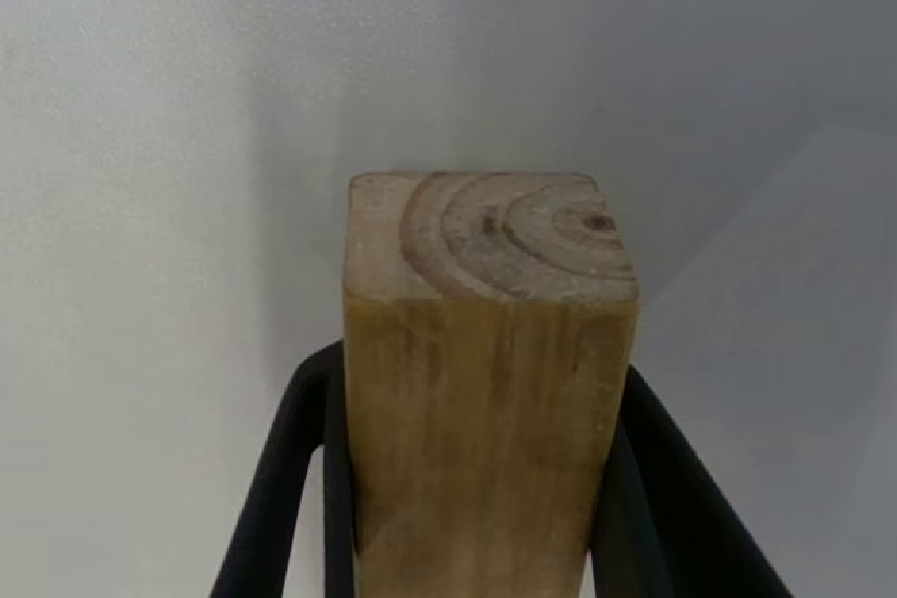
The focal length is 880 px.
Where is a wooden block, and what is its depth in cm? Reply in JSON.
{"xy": [493, 292], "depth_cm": 8.6}
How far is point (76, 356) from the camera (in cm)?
13.9
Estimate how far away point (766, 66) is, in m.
0.105
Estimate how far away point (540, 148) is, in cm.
11.4
